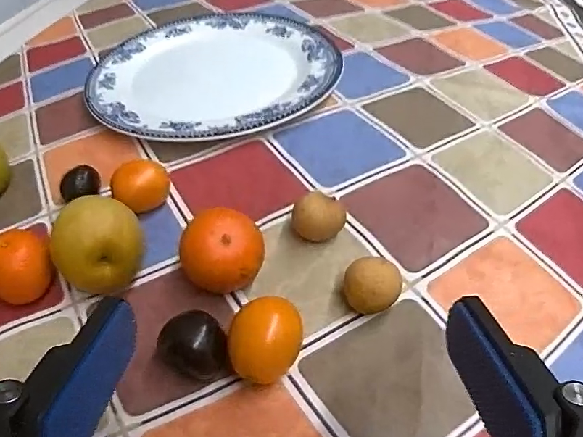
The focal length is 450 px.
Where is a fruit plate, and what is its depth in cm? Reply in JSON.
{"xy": [241, 72], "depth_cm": 37.5}
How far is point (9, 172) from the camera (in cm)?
27.1
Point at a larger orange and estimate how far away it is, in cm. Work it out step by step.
Location: (221, 243)
Edge pixels: (179, 250), (265, 250)
Apparent size = 265 - 179 = 86 px
Physical size ≈ 4.0 cm
Distance from the camera = focal length * physical size / apparent size = 450 * 4.0 / 86 = 20.9 cm
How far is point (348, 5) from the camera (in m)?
0.508
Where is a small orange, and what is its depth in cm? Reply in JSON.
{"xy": [16, 262], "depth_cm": 19.1}
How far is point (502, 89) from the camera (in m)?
0.365
